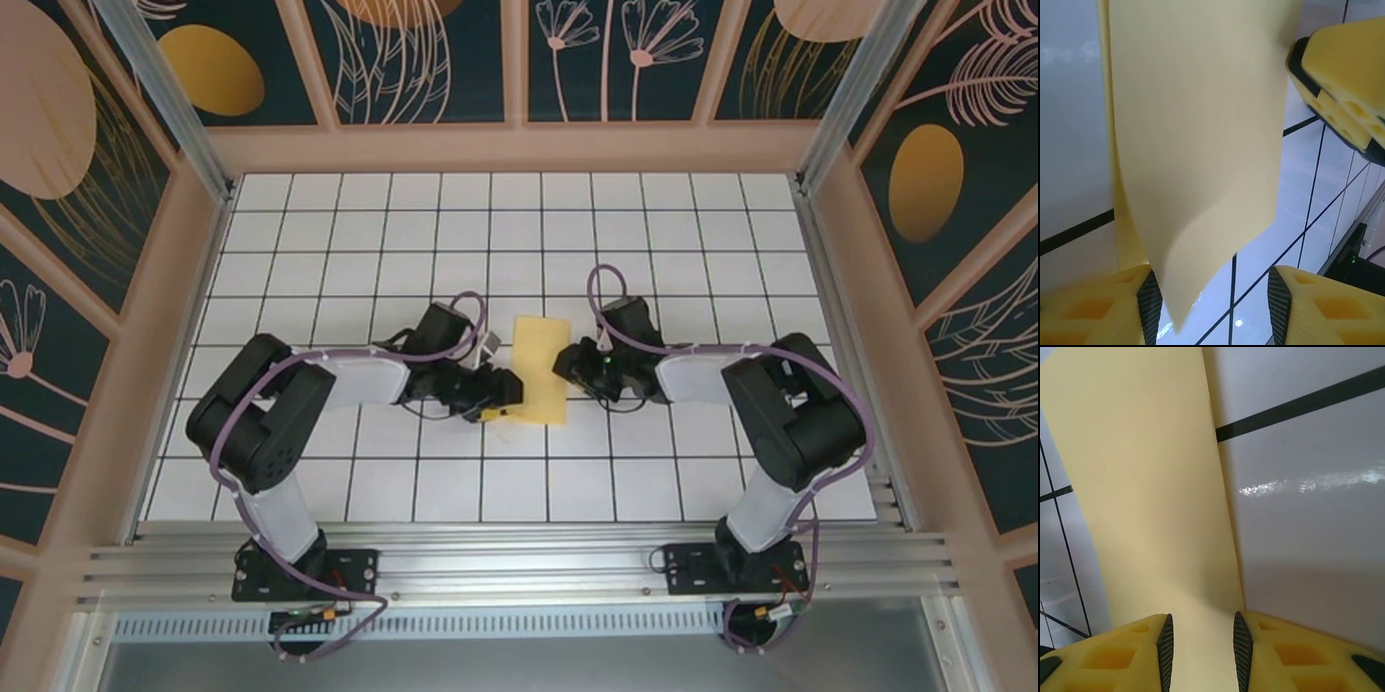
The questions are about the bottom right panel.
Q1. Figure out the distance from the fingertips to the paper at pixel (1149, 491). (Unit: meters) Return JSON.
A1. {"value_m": 0.054}

